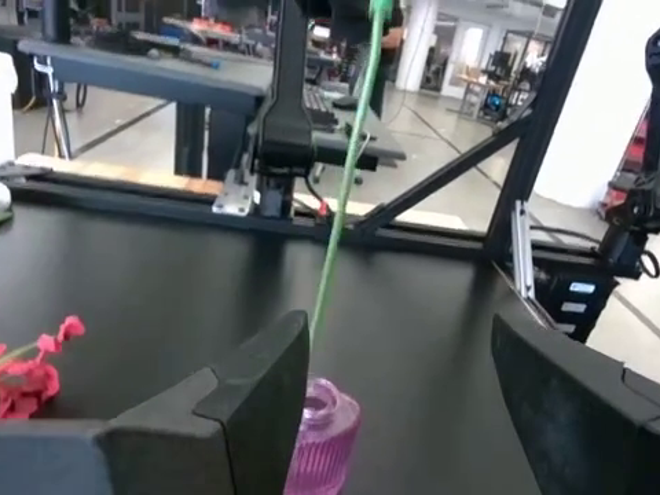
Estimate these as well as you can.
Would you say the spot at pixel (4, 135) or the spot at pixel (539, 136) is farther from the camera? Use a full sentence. Between the spot at pixel (4, 135) and the spot at pixel (539, 136), the object deeper in the scene is the spot at pixel (4, 135).
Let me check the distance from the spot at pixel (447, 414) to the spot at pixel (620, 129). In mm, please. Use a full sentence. As the crow flies, the spot at pixel (447, 414) to the spot at pixel (620, 129) is 4018 millimeters.
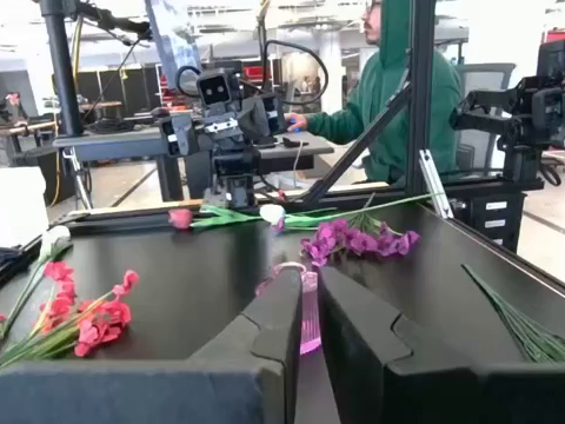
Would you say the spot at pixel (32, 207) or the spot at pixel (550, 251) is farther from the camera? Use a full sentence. Between the spot at pixel (32, 207) and the spot at pixel (550, 251), the object deeper in the scene is the spot at pixel (32, 207).
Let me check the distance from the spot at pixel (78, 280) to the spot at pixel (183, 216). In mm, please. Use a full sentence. As the crow flies, the spot at pixel (78, 280) to the spot at pixel (183, 216) is 221 millimeters.
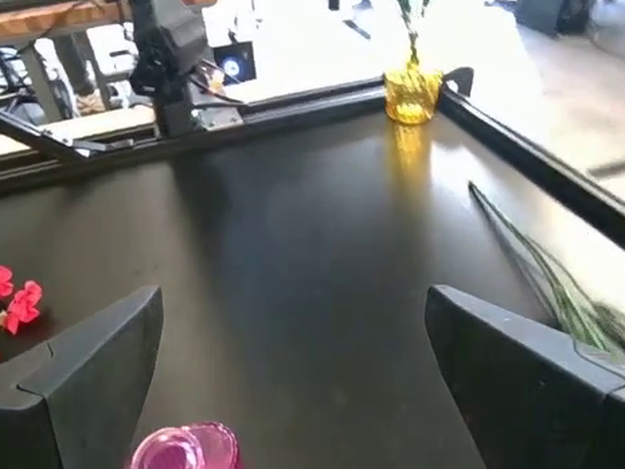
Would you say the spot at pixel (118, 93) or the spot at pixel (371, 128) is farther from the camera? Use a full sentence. Between the spot at pixel (118, 93) and the spot at pixel (371, 128), the object deeper in the scene is the spot at pixel (118, 93).
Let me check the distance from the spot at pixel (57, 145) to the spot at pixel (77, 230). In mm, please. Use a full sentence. As the crow flies, the spot at pixel (57, 145) to the spot at pixel (77, 230) is 135 millimeters.
